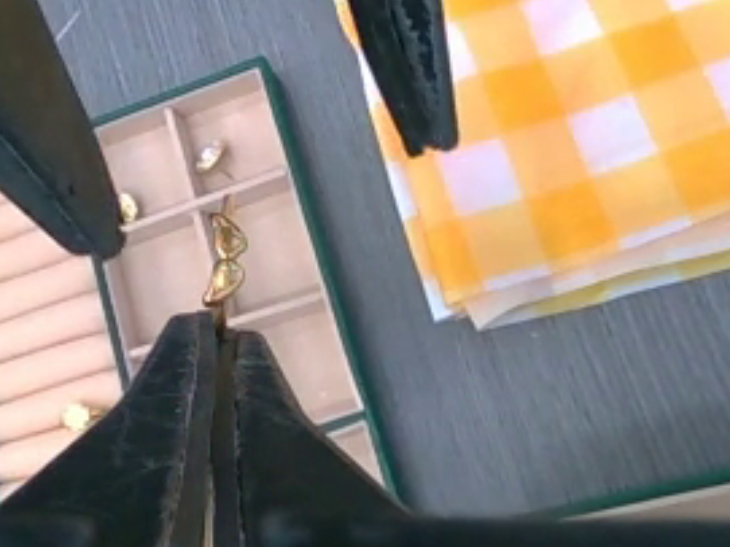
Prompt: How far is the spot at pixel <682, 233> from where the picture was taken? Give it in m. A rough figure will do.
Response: Somewhere near 0.39 metres.

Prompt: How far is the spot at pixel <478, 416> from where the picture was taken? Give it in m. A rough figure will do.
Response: Somewhere near 0.40 metres.

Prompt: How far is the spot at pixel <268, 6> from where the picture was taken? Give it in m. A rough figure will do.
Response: Somewhere near 0.44 metres.

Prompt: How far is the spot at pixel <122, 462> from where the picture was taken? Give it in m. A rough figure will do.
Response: Somewhere near 0.09 metres.

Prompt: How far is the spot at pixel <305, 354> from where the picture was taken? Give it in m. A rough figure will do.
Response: Somewhere near 0.41 metres.

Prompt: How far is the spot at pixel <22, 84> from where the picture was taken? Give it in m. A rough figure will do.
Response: Somewhere near 0.13 metres.

